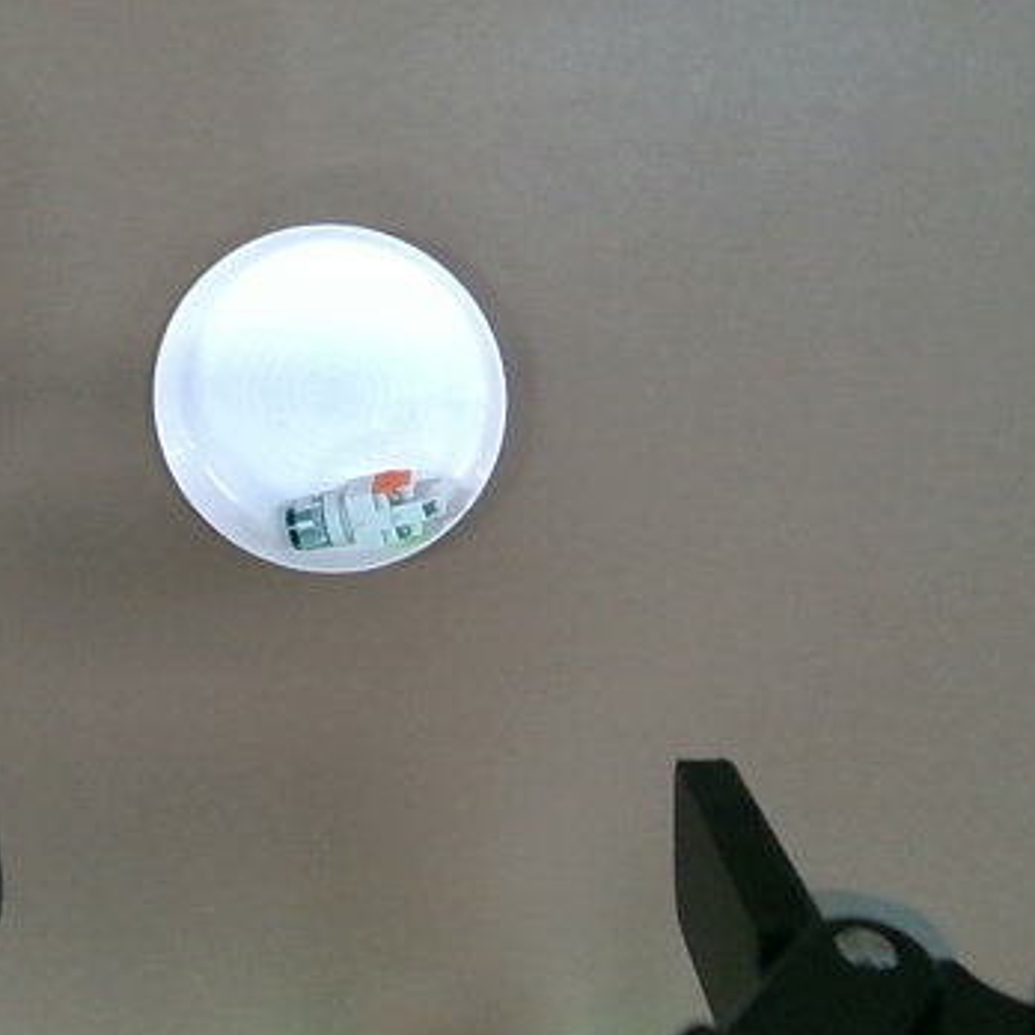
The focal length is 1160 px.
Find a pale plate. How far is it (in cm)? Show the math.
Position in the image: (328, 358)
Edge pixels: (156, 400), (507, 400)
Size in pixels = 507 - 156 = 351 px
Real size ≈ 18.3 cm
Depth = focal length · real size / size in pixels = 1160 · 18.3 / 351 = 60.5 cm
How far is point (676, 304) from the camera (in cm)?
59.9
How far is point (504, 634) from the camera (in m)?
0.63
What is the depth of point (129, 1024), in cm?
67.7
